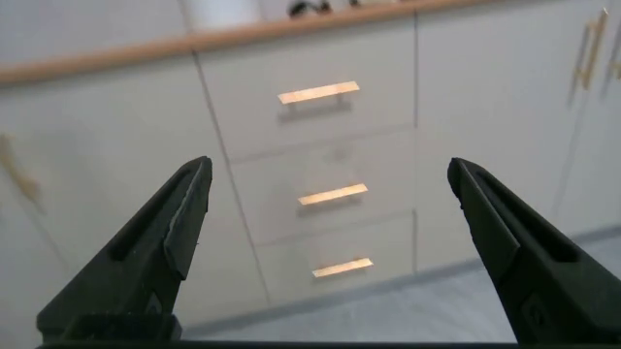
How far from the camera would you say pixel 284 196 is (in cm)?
68.5

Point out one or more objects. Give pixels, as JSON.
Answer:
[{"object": "holder", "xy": [223, 12]}]

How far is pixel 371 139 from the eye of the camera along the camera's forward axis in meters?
0.660

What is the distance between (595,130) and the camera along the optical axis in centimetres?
74.2

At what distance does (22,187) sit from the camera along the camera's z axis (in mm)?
587

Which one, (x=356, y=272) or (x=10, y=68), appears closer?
(x=10, y=68)

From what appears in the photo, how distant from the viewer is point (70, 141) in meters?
0.564

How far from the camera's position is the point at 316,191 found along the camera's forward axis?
693mm

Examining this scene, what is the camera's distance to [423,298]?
899 millimetres

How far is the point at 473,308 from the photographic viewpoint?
0.859 metres

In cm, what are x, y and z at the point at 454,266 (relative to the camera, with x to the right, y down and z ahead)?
(44.2, 27.9, 95.9)

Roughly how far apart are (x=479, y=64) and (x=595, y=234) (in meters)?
0.710

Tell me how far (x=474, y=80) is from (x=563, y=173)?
38.8 cm

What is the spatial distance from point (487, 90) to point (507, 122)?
0.103 m

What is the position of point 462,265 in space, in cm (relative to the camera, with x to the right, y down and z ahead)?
(46.6, 27.7, 96.1)

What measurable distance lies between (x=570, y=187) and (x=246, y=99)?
83.5cm
